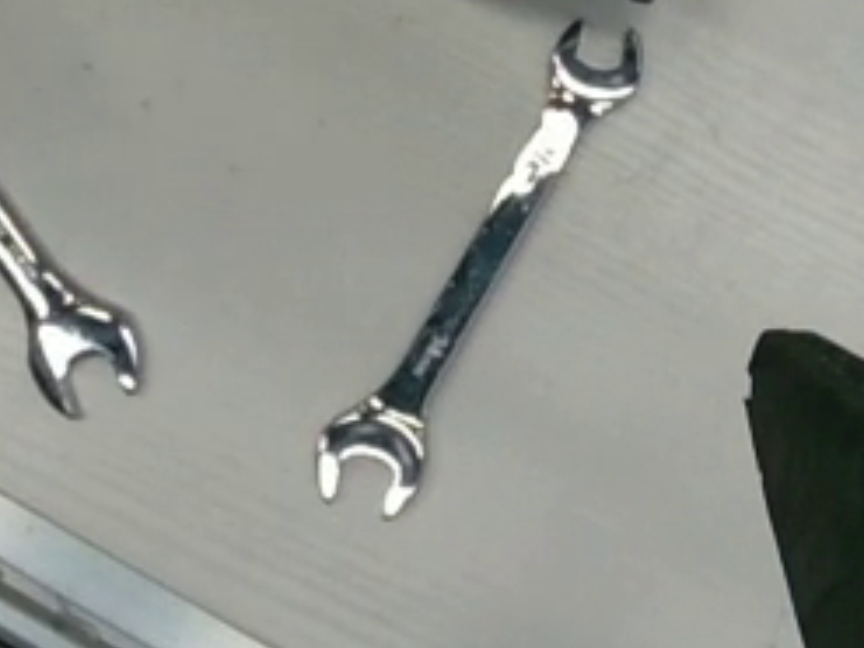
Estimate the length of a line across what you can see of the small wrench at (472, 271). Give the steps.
True size ~ 12.1 cm
Opposite edges: (369, 462), (585, 65)
Apparent size = sqrt((585 - 369)**2 + (462 - 65)**2) = 452 px
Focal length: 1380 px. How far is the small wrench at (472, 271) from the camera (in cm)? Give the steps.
Depth = focal length * true size / apparent size = 1380 * 12.1 / 452 = 36.9 cm
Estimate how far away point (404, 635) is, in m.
0.362
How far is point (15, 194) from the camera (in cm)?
39.0
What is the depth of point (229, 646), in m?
0.367
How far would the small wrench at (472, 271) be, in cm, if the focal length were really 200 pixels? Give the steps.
Depth = focal length * true size / apparent size = 200 * 12.1 / 452 = 5.4 cm
